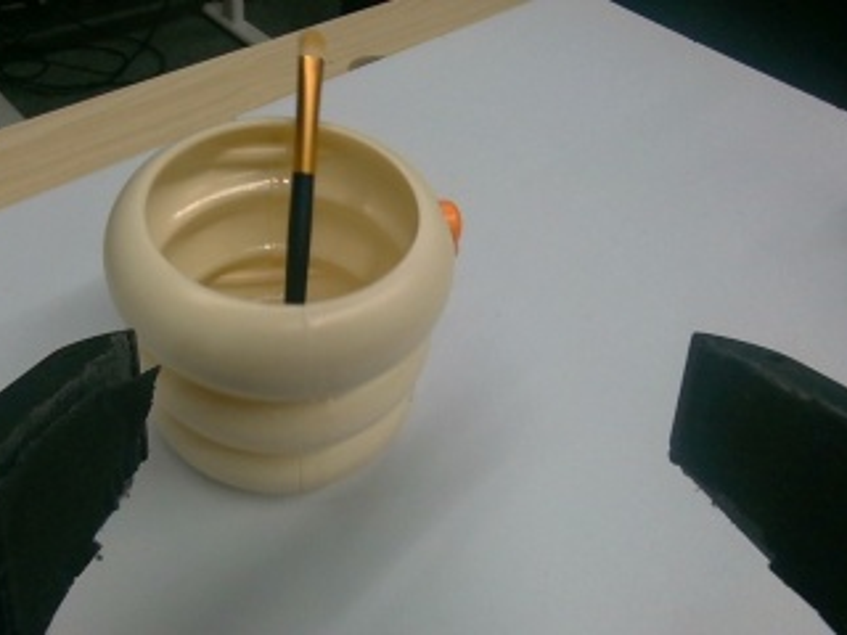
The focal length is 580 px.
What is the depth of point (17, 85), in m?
1.583
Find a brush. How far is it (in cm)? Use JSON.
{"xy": [308, 99], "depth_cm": 18.2}
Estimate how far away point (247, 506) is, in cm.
21.1
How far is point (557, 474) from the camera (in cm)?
23.3
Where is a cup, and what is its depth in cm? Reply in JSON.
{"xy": [284, 387], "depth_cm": 15.1}
